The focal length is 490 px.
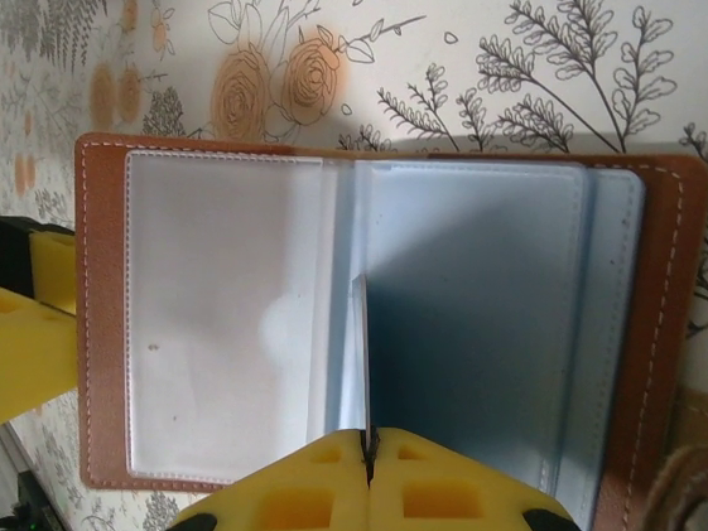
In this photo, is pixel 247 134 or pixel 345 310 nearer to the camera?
pixel 345 310

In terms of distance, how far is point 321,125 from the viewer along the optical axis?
15.2cm

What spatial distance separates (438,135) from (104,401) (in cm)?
11.3

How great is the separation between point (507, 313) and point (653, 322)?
0.025 meters

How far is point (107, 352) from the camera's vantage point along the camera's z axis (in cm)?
13.1

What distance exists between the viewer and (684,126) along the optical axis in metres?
0.085

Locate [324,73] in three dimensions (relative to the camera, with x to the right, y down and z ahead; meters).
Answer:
(-0.009, -0.058, 0.149)

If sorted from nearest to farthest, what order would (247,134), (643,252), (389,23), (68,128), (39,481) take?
(643,252), (389,23), (247,134), (68,128), (39,481)

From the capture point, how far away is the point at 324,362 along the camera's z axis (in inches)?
4.91

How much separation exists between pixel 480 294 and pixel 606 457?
0.125 ft

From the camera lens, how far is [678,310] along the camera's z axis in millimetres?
83

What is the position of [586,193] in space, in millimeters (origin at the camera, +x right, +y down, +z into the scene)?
(41, -13, 86)

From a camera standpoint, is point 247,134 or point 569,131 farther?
point 247,134

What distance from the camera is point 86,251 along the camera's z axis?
0.127 meters

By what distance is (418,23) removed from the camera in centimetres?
12.4

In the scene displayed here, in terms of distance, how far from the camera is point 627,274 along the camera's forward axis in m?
0.085

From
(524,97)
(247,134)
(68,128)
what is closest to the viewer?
(524,97)

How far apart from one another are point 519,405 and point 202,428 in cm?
8.2

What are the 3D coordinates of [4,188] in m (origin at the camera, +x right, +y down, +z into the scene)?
(-0.344, -0.076, 0.486)

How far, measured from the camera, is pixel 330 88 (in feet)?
0.486

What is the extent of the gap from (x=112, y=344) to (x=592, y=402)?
0.116m

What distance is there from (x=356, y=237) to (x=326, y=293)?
1.6 cm

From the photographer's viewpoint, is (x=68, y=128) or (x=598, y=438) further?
(x=68, y=128)
